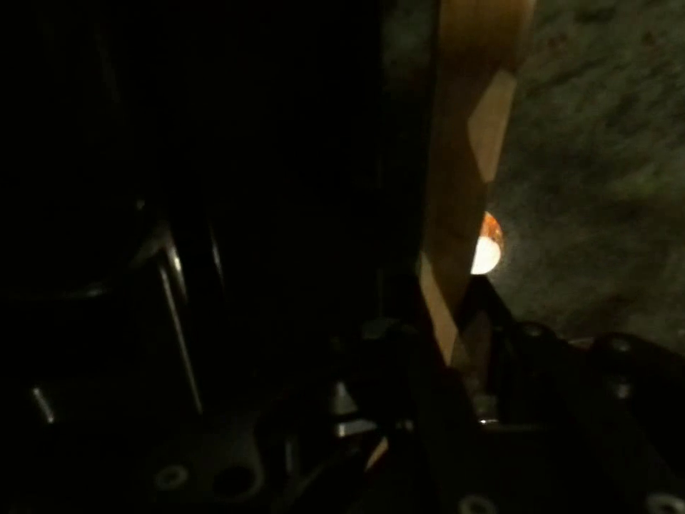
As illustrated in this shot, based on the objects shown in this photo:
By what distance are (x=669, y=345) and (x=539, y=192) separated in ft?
0.328

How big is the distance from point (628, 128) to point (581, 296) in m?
0.068

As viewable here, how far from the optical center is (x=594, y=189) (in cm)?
18.0

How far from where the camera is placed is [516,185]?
0.179 m

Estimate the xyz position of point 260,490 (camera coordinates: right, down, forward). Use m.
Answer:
(-0.013, 0.037, 0.083)

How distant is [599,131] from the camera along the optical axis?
169 mm

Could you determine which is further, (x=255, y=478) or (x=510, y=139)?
(x=510, y=139)

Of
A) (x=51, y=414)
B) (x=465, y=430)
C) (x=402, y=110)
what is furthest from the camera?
(x=51, y=414)

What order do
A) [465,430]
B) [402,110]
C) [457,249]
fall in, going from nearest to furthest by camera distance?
[465,430] < [457,249] < [402,110]

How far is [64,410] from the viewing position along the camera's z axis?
185 millimetres

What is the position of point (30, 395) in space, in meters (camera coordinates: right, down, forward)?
(-0.107, 0.047, 0.179)

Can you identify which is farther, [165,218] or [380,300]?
[380,300]

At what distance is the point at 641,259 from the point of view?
0.196m

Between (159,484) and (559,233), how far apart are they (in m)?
0.158

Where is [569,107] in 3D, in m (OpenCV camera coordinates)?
(0.071, -0.047, 0.165)

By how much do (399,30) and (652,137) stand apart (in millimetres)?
91

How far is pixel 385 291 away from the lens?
19.9cm

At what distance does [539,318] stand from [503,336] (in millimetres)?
94

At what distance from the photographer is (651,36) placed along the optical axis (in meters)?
0.154

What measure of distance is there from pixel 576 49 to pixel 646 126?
3.7 cm

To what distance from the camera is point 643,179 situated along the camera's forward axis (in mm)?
179

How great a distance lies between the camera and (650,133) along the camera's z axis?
0.556 ft

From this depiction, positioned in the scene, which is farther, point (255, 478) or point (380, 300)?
point (380, 300)
